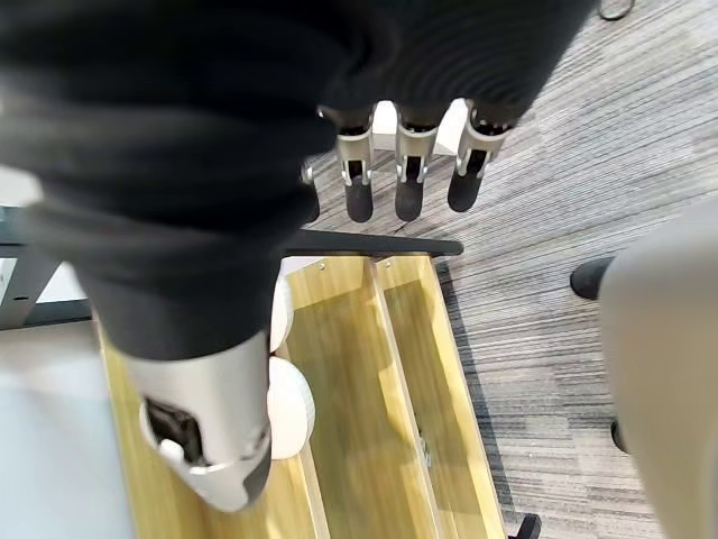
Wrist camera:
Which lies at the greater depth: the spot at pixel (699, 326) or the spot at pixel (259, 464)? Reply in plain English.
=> My answer is the spot at pixel (699, 326).
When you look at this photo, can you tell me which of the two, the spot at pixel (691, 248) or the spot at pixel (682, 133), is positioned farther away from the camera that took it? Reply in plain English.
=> The spot at pixel (682, 133) sits farther back.
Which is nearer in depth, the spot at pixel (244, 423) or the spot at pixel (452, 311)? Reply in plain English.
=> The spot at pixel (244, 423) is nearer.
